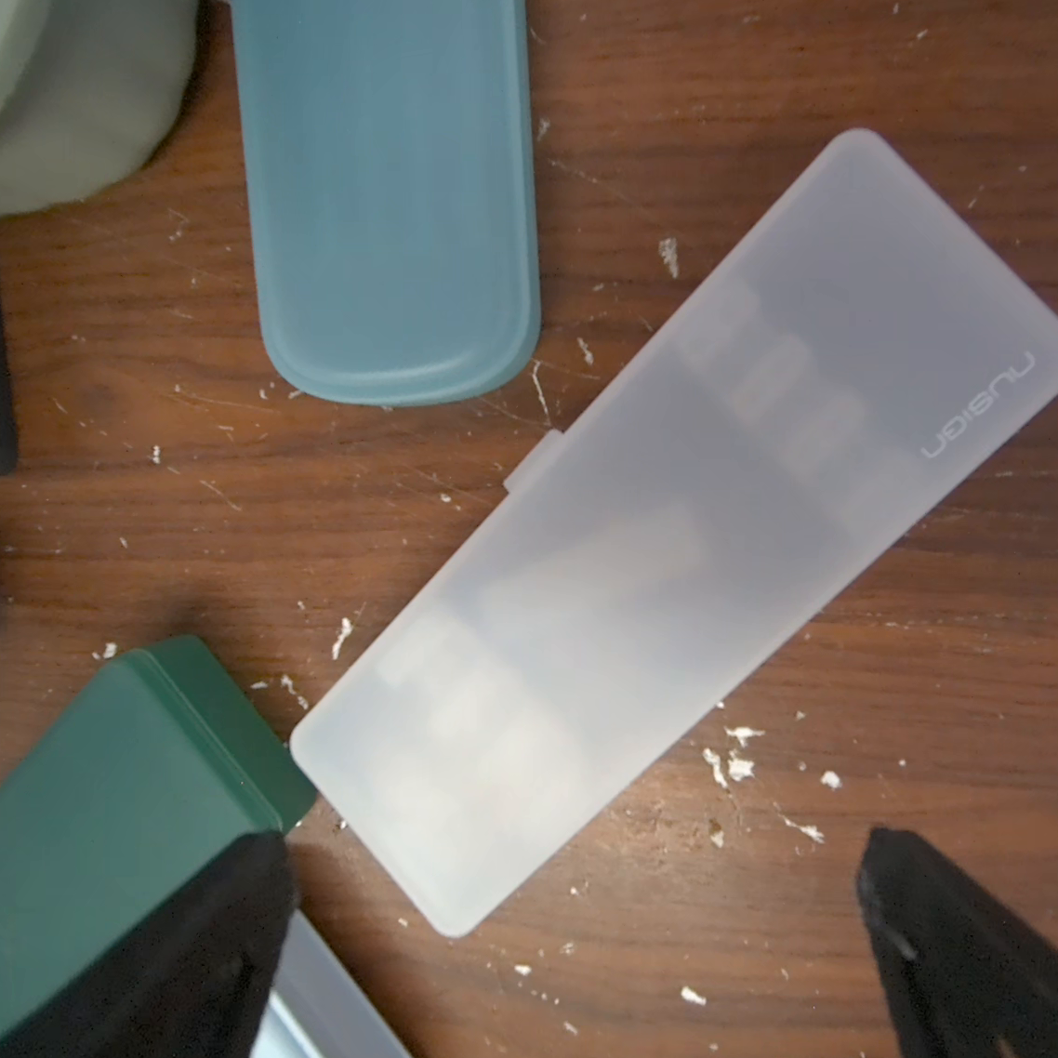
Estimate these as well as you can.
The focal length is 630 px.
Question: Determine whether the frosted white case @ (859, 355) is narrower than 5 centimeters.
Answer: no

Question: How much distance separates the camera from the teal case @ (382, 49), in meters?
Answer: 0.157

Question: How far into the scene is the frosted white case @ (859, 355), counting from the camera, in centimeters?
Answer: 13.8

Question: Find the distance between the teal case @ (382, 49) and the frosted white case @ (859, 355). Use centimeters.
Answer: 13.6

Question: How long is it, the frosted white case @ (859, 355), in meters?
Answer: 0.195

